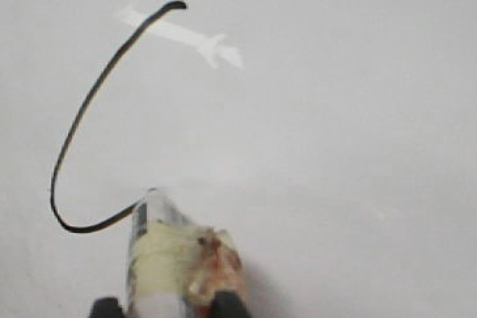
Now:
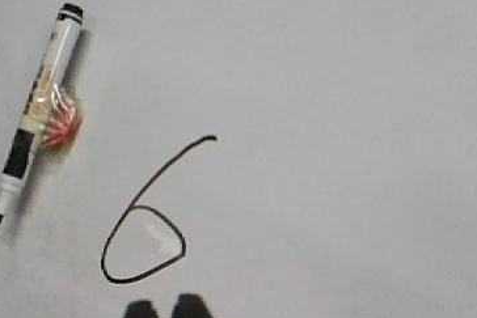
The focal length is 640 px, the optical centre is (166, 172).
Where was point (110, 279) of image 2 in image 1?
[65, 226]
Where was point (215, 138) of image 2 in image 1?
[183, 4]
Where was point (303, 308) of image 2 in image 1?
[340, 287]
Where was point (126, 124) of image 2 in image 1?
out of view
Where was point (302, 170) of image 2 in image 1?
[327, 56]
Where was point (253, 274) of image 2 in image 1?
[259, 229]
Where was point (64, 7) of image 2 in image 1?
out of view
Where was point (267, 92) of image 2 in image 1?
out of view
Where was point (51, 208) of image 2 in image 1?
out of view
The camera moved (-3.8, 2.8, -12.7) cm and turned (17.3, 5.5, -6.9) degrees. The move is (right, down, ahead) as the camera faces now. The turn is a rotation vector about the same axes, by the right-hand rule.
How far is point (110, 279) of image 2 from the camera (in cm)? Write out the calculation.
Same point in image 1: (65, 226)
Lens distortion: small
Without the rotation = (65, 226) rotated by (-17.3, -5.5, 6.9) degrees = (-28, 417)
Parallax in x = -28 - 110 = -138 px
Pixels from centre = -28 - 166 = -194 px
Depth = (focal length · move right - pixels from centre · move ahead) / parallax = (640 · (-3.8) - (-194) · (-12.7)) / (-138) = (-2432 - 2463.8) / (-138) = -4895.8 / (-138) = 35.5 cm
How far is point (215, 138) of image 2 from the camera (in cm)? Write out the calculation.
Same point in image 1: (183, 4)
Lens distortion: small
Without the rotation = (183, 4) rotated by (-17.3, -5.5, 6.9) degrees = (130, 200)
Parallax in x = 130 - 215 = -85 px
Pixels from centre = 130 - 166 = -36 px
Depth = (focal length · move right - pixels from centre · move ahead) / parallax = (640 · (-3.8) - (-36) · (-12.7)) / (-85) = (-2432 - 457.2) / (-85) = -2889.2 / (-85) = 34.0 cm
